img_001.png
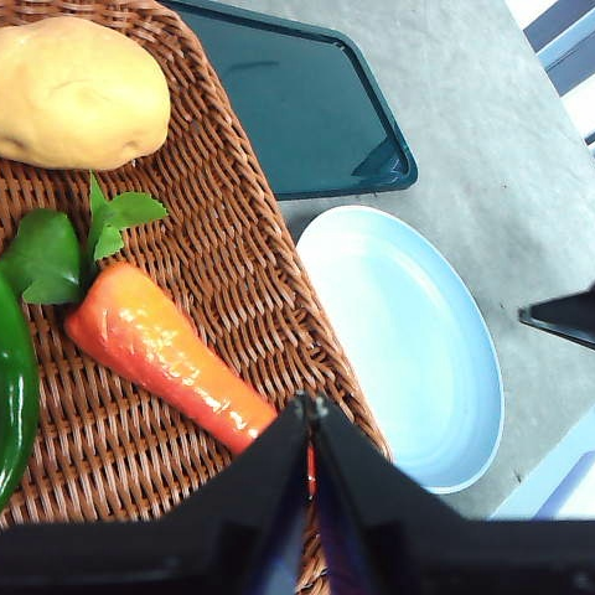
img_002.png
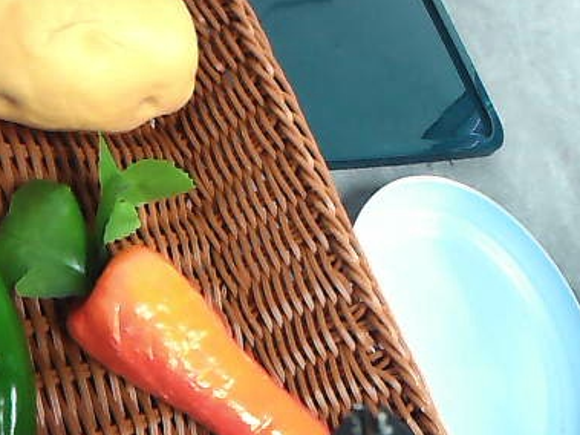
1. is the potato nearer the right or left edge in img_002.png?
Left.
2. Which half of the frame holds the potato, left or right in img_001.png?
Left.
